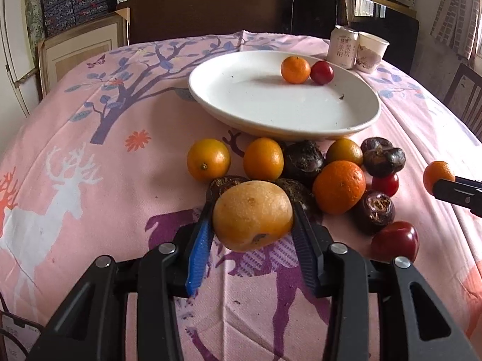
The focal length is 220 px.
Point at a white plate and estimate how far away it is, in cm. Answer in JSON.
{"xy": [255, 105], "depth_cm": 27.0}
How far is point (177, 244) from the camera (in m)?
0.080
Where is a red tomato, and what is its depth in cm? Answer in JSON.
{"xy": [321, 73], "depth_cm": 31.2}
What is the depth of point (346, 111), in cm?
27.3
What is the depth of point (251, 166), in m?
0.175
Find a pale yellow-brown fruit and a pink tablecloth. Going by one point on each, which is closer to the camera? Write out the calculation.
Pale yellow-brown fruit: at (253, 214), depth ≈ 9.8 cm
Pink tablecloth: at (77, 204), depth ≈ 15.5 cm
Comparison: 9.8 < 15.5
Closer: pale yellow-brown fruit
